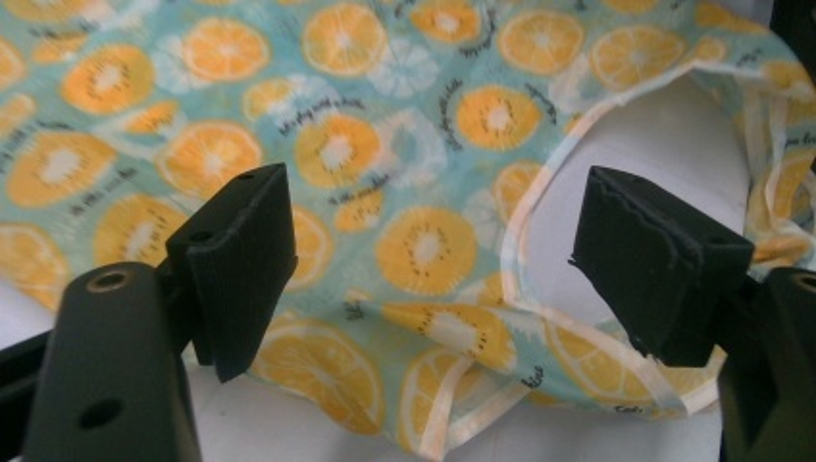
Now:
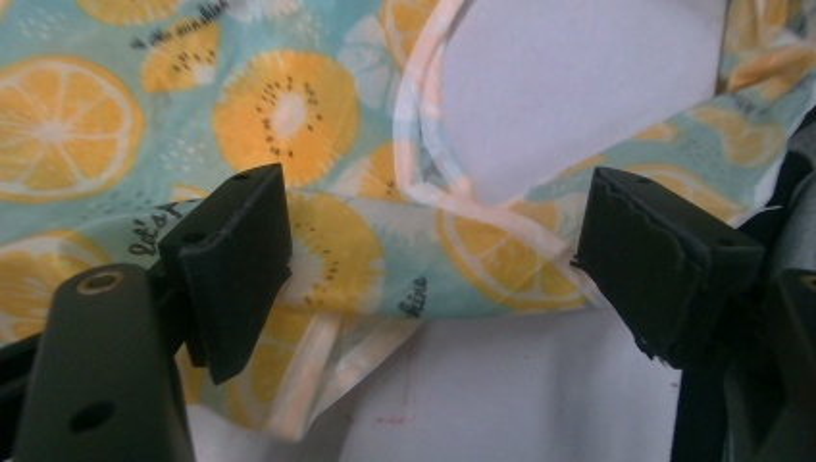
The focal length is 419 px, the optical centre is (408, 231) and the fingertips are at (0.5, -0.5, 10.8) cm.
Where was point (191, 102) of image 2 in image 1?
[363, 238]
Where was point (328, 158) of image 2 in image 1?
[454, 279]
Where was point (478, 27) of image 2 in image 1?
[555, 202]
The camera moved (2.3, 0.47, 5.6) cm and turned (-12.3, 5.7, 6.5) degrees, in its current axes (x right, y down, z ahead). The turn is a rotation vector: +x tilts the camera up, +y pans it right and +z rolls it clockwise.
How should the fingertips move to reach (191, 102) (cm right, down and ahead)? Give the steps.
In image 1: (363, 238)
Lens distortion: small
Corrected for the turn = (363, 238) rotated by (12.3, -5.7, -6.5) degrees = (315, 154)
Parallax in x = 315 - 191 = 124 px
Pixels from centre = 315 - 408 = -93 px
Depth = (focal length * move right - pixels from centre * move ahead) / parallax = (419 * 2.3 - (-93) * 5.6) / 124 = (963.7 - (-520.8)) / 124 = 1484.5 / 124 = 12.0 cm
Right of the camera = (x - centre x) * depth / focal length = (191 - 408) * 12.0 / 419 = -6.2 cm
Down from the camera = (y - centre y) * depth / focal length = (102 - 231) * 12.0 / 419 = -3.7 cm
Offset = (right, down, depth) - fingertips = (-6.2, -3.7, 12.0) - (0.5, -0.5, 10.8) = (-6.7, -3.2, 1.2) cm
If I closed now, would that point be between the fingertips? no
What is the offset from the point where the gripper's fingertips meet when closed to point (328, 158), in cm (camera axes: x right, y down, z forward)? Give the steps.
In image 1: (454, 279)
Lens distortion: small
Corrected for the turn = (454, 279) rotated by (12.3, -5.7, -6.5) degrees = (412, 186)
Parallax in x = 412 - 328 = 84 px
Pixels from centre = 412 - 408 = 4 px
Depth = (focal length * move right - pixels from centre * move ahead) / parallax = (419 * 2.3 - 4 * 5.6) / 84 = (963.7 - 22.4) / 84 = 941.3 / 84 = 11.2 cm
Right of the camera = (x - centre x) * depth / focal length = (328 - 408) * 11.2 / 419 = -2.1 cm
Down from the camera = (y - centre y) * depth / focal length = (158 - 231) * 11.2 / 419 = -2.0 cm
Offset = (right, down, depth) - fingertips = (-2.1, -2.0, 11.2) - (0.5, -0.5, 10.8) = (-2.6, -1.5, 0.4) cm
If I closed now, would that point be between the fingertips? maybe
